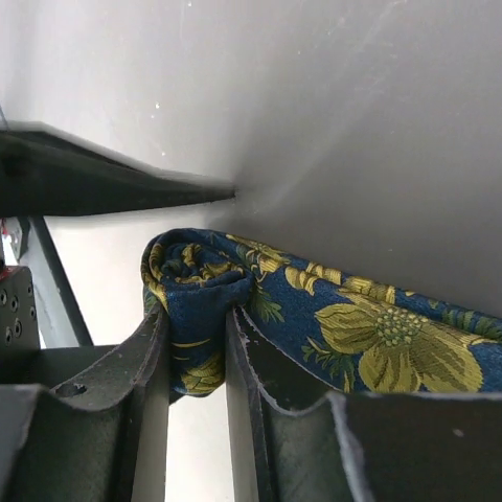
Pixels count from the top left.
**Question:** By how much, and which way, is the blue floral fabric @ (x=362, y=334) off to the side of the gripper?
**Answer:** Right by 4.4cm

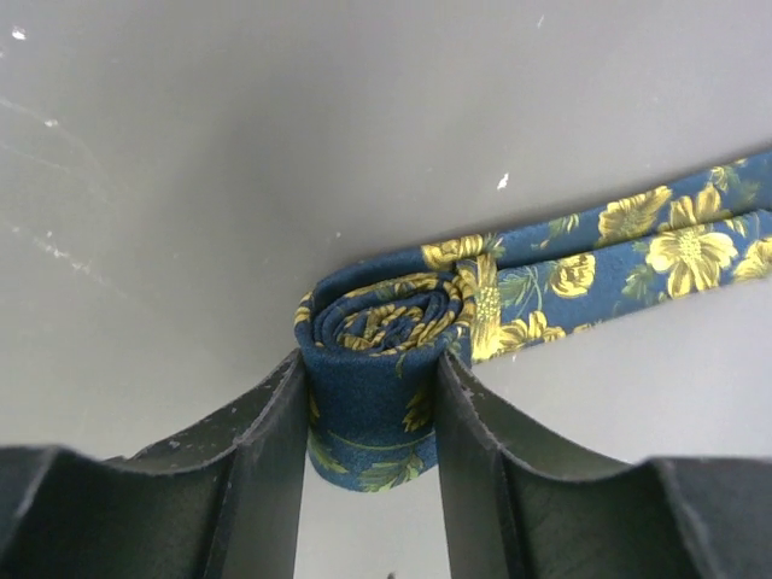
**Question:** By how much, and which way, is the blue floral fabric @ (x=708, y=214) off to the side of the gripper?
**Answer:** Right by 15.7cm

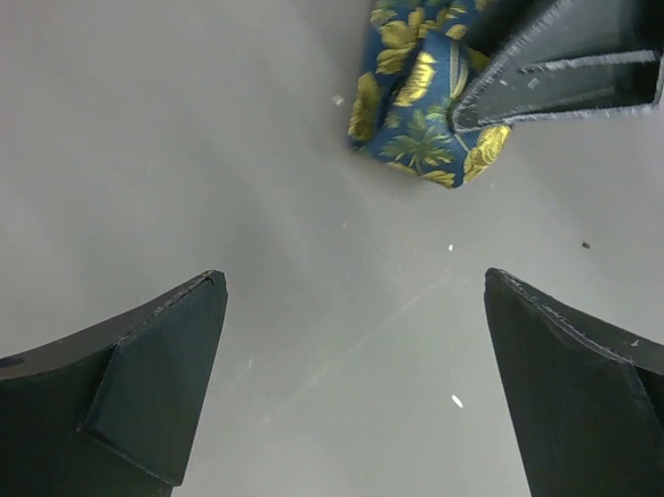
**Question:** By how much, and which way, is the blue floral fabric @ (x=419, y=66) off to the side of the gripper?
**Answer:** Right by 2.7cm

